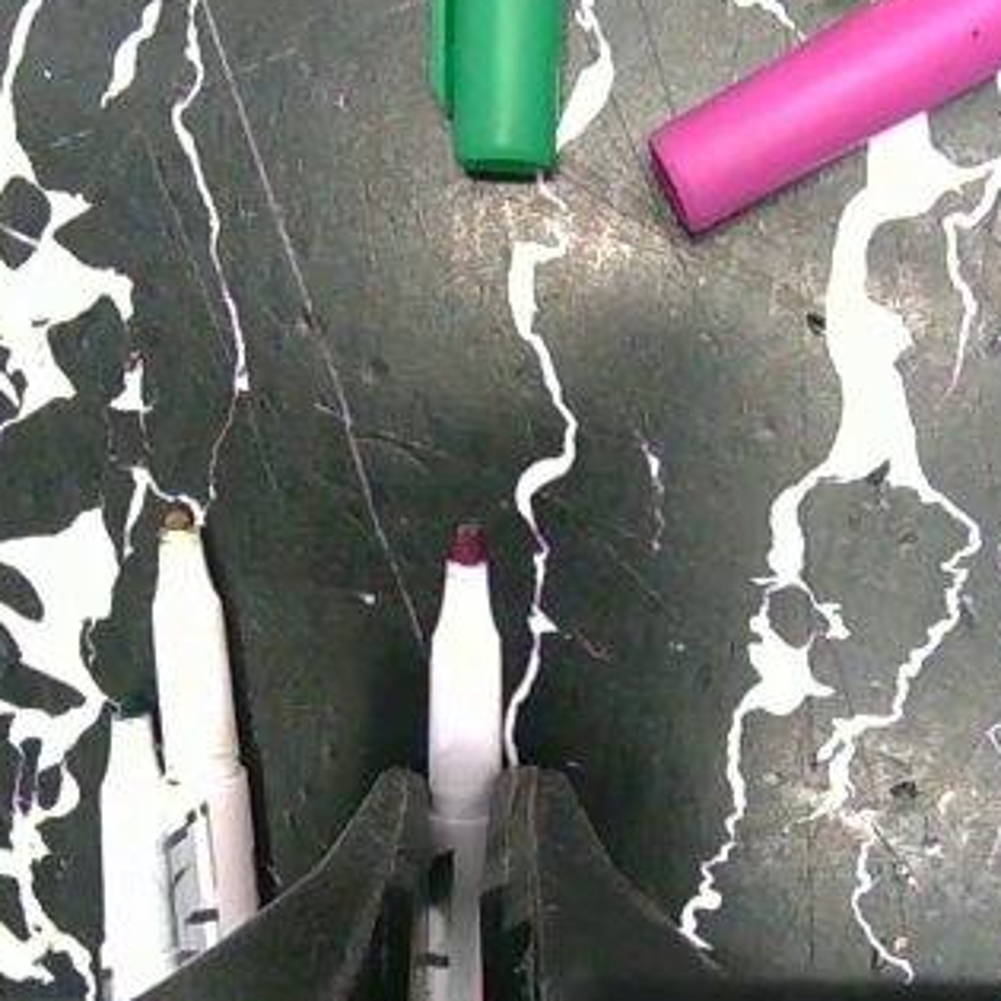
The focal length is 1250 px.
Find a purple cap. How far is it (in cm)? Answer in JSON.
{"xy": [993, 4], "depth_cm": 11.8}
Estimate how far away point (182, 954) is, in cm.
15.2
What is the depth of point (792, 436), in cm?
14.1
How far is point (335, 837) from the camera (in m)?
0.15
